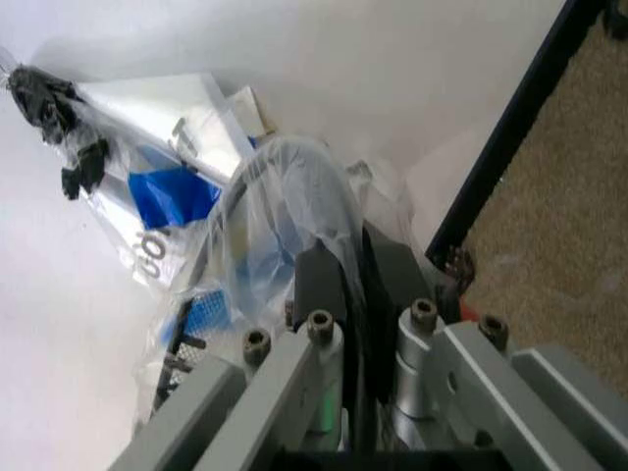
Please tell me the depth of point (123, 289) as seen from the camera. -> 47.5 cm
What depth would a depth sensor at the camera report for point (187, 322)? -> 23.6 cm
i need the depth for point (61, 267) -> 44.3 cm
Please compute the straight-line distance between point (499, 164) and point (123, 289). -> 58.1 cm
